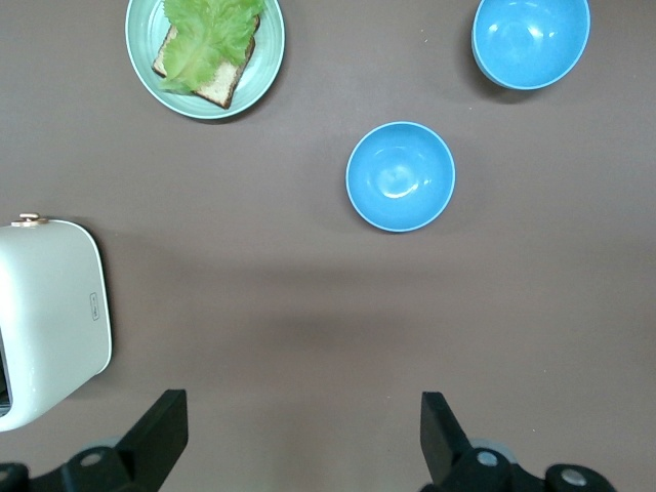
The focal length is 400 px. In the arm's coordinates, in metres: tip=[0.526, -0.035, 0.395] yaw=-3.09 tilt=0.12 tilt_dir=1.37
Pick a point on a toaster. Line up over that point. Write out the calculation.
Toaster: at (55, 335)
Spot straight below the gripper: (332, 237)
Gap right in the image ≈ -0.319 m
Gap up in the image ≈ -0.090 m
Image right, in the arm's axes = (cos(yaw), sin(yaw)) = (cos(-3.09), sin(-3.09)) = (-0.999, -0.052)
Image up, in the arm's axes = (-sin(yaw), cos(yaw)) = (0.052, -0.999)
Move = gap right · image right + gap up · image up = -0.319 · (-0.999, -0.052) + (-0.090) · (0.052, -0.999) = (0.314, 0.106) m
New position = tip + move = (0.526, -0.035) + (0.314, 0.106) = (0.840, 0.071) m
Length of the move = √(0.314² + 0.106²) = 0.331 m
Lined up to begin with (within 0.02 m)? 0.331 ≥ 0.02, so no
